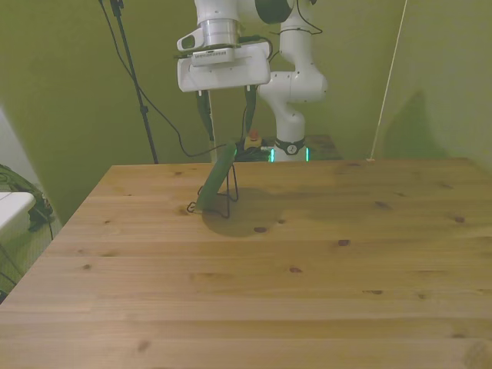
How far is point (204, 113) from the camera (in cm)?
66.1
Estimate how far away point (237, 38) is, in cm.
59.9
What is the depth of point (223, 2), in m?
0.570
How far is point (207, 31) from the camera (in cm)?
58.1
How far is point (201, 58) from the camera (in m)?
0.623
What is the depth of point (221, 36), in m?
0.580
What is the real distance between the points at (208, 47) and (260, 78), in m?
0.122
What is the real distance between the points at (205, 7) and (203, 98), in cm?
17.3
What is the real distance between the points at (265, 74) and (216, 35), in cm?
12.0
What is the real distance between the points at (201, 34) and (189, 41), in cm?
3.3
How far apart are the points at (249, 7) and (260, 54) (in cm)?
11.4
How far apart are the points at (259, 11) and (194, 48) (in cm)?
15.4
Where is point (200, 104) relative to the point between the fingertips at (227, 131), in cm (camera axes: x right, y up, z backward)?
-5.8, 5.7, 1.4
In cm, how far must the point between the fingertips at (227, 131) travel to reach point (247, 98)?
8.6
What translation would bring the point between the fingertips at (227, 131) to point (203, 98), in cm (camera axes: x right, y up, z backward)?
-5.1, 6.7, 1.9
